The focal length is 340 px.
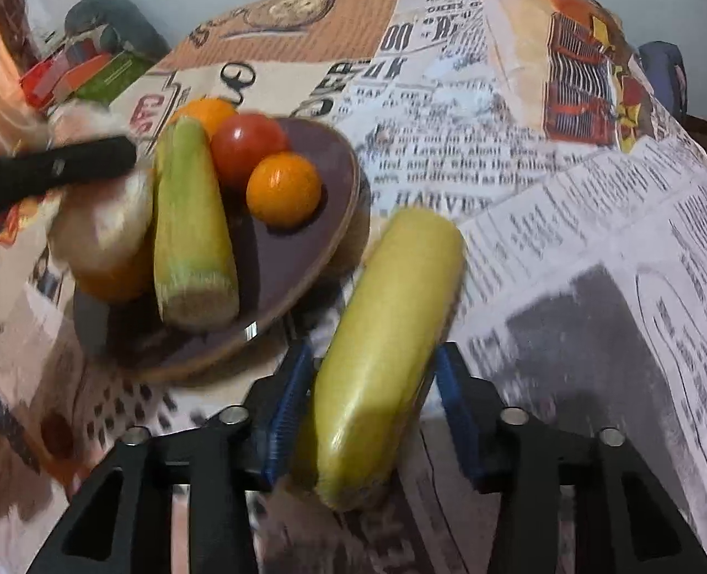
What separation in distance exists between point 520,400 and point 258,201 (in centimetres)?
13.9

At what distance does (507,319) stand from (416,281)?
4.4 centimetres

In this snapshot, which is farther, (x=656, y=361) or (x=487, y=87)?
(x=487, y=87)

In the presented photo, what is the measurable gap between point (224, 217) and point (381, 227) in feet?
0.24

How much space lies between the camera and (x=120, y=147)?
10.9 centimetres

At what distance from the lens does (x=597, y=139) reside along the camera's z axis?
0.16 meters

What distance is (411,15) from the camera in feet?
0.97

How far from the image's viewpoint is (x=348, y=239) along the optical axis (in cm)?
15.9

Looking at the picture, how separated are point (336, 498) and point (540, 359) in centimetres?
8.6

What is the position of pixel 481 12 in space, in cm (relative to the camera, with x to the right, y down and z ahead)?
(12.7, -27.8, 24.5)

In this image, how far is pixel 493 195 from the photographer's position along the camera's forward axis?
0.499 ft

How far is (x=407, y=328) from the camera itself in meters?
0.10

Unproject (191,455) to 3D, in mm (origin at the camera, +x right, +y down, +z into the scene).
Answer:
(-38, 39, 65)

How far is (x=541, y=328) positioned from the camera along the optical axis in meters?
0.12

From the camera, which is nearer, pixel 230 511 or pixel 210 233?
pixel 230 511

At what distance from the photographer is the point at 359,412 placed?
0.09 metres

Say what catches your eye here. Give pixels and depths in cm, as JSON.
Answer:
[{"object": "yellow corn cob", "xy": [386, 345], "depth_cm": 9.6}, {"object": "green-husked corn cob", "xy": [191, 229], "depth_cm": 12.3}]

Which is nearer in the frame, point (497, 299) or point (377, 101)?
point (497, 299)
